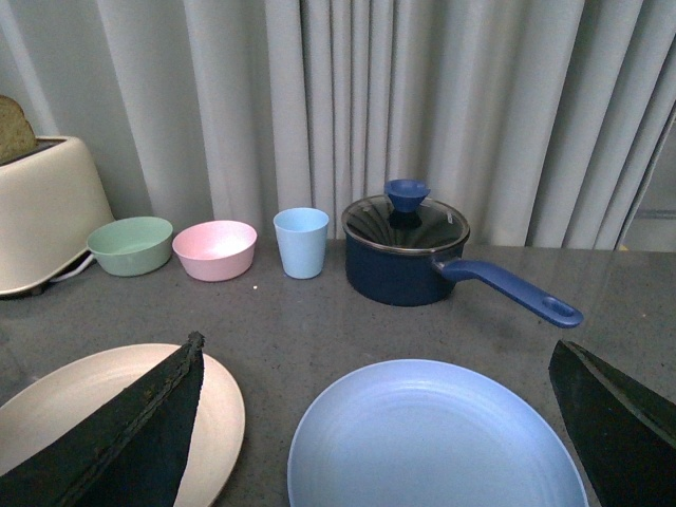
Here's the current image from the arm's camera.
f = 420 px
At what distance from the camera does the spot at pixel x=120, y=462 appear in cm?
The spot at pixel x=120, y=462 sits about 7 cm away.
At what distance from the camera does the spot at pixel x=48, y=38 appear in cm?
The spot at pixel x=48, y=38 sits about 59 cm away.
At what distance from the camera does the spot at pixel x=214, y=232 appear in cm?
The spot at pixel x=214, y=232 sits about 68 cm away.
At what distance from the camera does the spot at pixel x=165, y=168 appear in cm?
The spot at pixel x=165, y=168 sits about 68 cm away.
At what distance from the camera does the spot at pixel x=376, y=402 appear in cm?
The spot at pixel x=376, y=402 sits about 41 cm away.
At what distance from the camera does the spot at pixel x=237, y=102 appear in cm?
The spot at pixel x=237, y=102 sits about 61 cm away.
